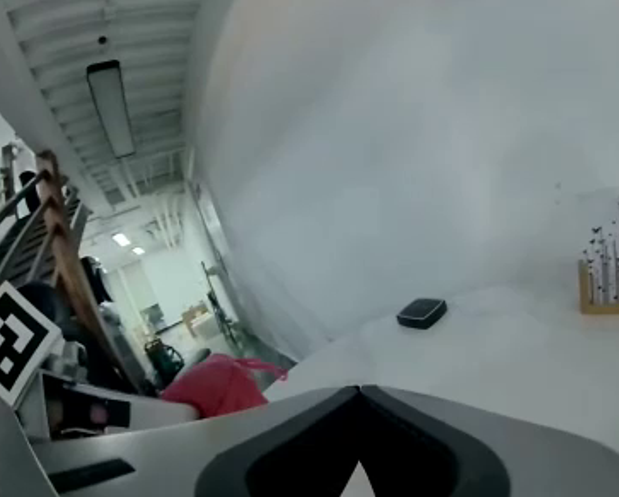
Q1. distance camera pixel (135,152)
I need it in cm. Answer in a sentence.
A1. Pixel (135,152) sits about 229 centimetres away.

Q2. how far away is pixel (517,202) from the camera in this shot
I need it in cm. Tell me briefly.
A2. Around 34 centimetres.

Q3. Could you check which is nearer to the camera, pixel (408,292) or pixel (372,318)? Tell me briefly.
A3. Looks like pixel (408,292).

